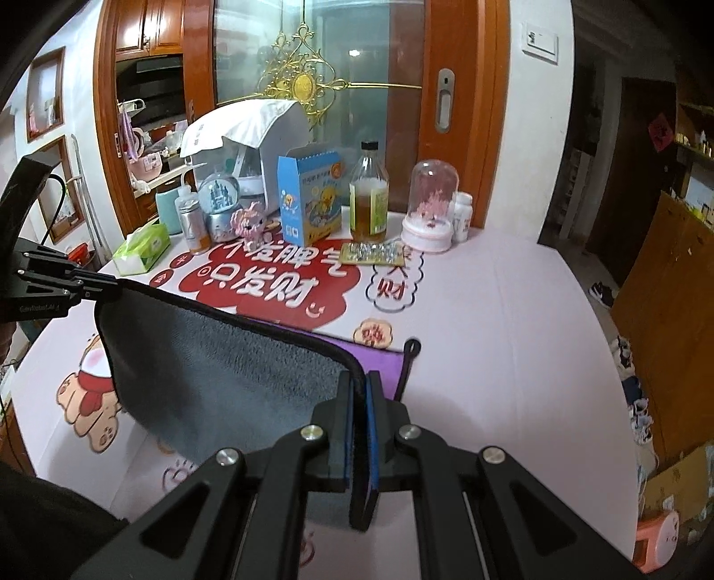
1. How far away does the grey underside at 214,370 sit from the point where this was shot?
16.4 cm
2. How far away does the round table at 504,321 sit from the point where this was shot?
37.3 cm
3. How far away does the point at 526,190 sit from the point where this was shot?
52.3 cm
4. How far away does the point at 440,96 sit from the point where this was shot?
46.1 cm
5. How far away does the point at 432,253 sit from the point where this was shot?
51.1 cm
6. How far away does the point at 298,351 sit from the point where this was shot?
14.3 cm
